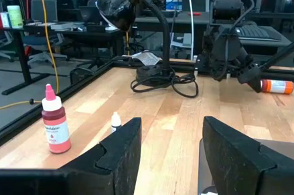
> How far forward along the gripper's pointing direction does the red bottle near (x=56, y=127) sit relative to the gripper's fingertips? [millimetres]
208
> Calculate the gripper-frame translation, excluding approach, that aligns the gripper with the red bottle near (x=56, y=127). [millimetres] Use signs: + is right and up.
[-170, -121]
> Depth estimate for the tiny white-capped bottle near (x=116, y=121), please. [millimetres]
405
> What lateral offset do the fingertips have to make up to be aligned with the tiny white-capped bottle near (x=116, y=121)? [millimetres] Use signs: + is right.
-83
